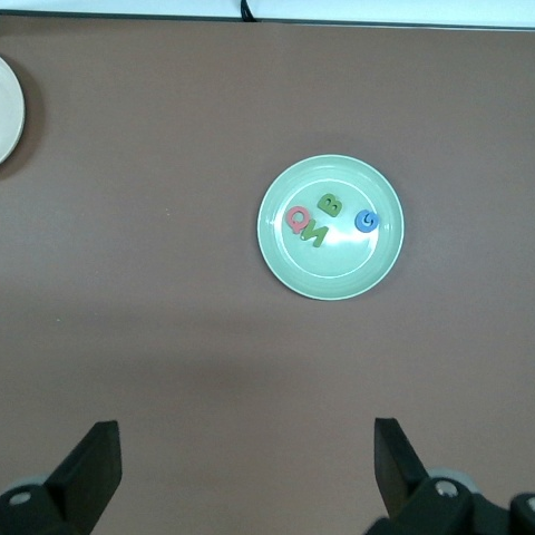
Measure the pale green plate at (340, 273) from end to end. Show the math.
Real span ≈ 19.9 cm
Endpoints: (256, 227), (404, 227)
Apparent span = 404 − 256 = 148 px
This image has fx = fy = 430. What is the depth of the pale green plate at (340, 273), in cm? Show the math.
Depth = focal length × real span ÷ apparent span = 430 × 19.9 ÷ 148 = 57.8 cm
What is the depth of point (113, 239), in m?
0.631
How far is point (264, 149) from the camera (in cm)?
61.5
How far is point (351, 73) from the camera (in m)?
0.607
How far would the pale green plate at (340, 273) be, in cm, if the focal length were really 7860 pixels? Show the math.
Depth = focal length × real span ÷ apparent span = 7860 × 19.9 ÷ 148 = 1056.9 cm
